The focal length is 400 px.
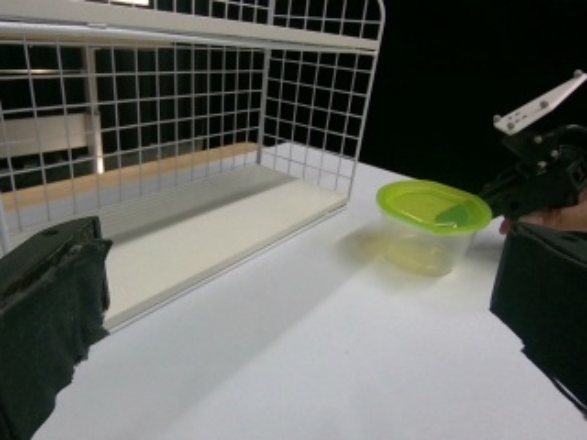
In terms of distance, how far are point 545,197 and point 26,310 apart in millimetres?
434

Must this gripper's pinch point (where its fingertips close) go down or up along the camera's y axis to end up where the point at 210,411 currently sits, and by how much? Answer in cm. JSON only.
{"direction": "down", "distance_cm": 10.1}

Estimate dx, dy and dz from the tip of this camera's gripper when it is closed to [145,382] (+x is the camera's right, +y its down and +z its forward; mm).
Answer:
(-89, 90, 118)

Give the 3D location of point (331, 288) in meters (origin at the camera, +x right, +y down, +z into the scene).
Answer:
(0.032, 0.060, 0.353)

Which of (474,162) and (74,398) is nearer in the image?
(74,398)

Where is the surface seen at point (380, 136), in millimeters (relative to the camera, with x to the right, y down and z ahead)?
(199, -192, 937)

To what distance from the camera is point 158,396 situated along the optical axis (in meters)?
0.22

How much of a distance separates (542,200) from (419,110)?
1.754ft

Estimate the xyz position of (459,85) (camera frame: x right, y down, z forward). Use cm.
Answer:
(33.3, -27.2, 82.9)

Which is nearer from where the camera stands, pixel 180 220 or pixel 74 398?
pixel 74 398

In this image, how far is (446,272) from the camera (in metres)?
0.40

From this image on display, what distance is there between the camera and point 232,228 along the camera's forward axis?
39.9 cm

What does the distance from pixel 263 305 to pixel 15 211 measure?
260 mm

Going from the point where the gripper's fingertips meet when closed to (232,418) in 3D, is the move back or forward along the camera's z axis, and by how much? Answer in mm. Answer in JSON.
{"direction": "forward", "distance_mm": 106}

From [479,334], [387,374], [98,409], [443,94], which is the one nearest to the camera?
[98,409]

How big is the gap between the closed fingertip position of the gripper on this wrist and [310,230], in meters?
0.34

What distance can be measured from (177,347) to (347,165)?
49.9cm

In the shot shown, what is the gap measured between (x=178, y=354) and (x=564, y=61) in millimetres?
821

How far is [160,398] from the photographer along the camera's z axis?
0.733ft

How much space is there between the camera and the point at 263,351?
272 mm

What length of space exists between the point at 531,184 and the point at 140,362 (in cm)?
37.4

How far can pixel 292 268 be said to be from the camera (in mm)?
373

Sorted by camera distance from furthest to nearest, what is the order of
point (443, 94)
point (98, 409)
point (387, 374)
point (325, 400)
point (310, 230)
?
point (443, 94) → point (310, 230) → point (387, 374) → point (325, 400) → point (98, 409)

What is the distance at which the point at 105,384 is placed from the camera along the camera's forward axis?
0.23 m

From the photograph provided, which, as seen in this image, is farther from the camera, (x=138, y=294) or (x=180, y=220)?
(x=180, y=220)

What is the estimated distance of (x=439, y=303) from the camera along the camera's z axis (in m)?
0.36

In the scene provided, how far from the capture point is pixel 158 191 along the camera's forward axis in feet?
1.48
